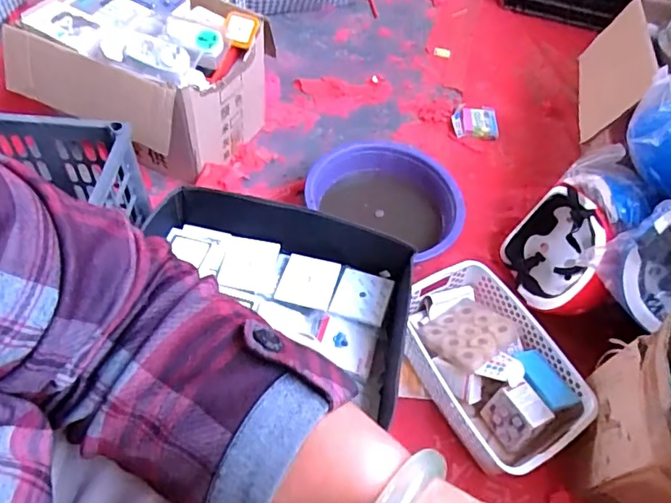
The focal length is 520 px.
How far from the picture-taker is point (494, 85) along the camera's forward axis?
1363mm

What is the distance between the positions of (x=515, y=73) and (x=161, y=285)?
133.1cm

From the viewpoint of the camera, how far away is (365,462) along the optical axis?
9.70 inches

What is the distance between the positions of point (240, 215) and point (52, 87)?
457 millimetres

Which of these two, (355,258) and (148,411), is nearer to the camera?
(148,411)

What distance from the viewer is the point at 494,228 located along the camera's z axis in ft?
3.67

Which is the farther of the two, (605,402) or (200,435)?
(605,402)

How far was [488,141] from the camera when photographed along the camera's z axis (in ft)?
4.09

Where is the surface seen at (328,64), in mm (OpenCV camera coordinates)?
(-18, -510, 1353)

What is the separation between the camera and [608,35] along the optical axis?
1074 millimetres

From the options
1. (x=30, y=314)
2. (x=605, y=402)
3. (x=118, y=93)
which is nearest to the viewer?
(x=30, y=314)

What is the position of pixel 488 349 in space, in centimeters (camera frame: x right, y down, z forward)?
(23.3, 14.5, 80.8)

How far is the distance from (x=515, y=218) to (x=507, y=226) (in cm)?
3.8

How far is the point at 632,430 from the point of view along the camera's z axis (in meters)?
0.67

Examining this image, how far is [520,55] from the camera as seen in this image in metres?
1.40

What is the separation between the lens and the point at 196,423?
266 mm

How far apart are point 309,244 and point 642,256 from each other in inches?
19.35

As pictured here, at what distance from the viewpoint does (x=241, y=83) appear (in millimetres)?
1010

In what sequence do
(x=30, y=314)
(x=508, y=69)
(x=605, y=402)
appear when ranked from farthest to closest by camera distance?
(x=508, y=69), (x=605, y=402), (x=30, y=314)

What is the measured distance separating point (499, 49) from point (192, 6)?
0.86m

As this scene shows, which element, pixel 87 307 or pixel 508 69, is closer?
pixel 87 307

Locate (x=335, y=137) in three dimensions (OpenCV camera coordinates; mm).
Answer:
(0, -276, 1216)

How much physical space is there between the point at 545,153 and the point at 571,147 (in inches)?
2.52
